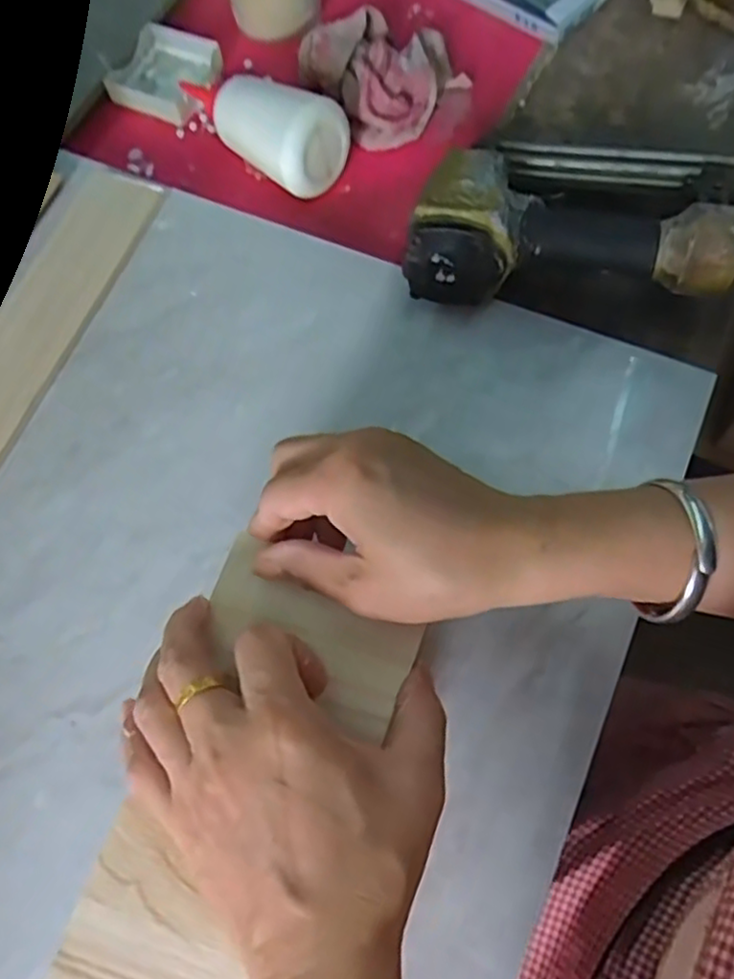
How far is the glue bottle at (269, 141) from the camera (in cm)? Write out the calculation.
Edge pixels: (181, 82), (327, 191)
True span ~ 13.6 cm
Span in pixels = sqrt((327 - 181)**2 + (191 - 82)**2) = 182 px
Focal length ~ 680 px
Depth = focal length * true span / span in pixels = 680 * 13.6 / 182 = 50.8 cm
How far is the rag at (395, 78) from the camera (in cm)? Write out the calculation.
Edge pixels: (299, 81), (472, 81)
True span ~ 13.5 cm
Span in pixels = 472 - 299 = 173 px
Depth = focal length * true span / span in pixels = 680 * 13.5 / 173 = 53.1 cm
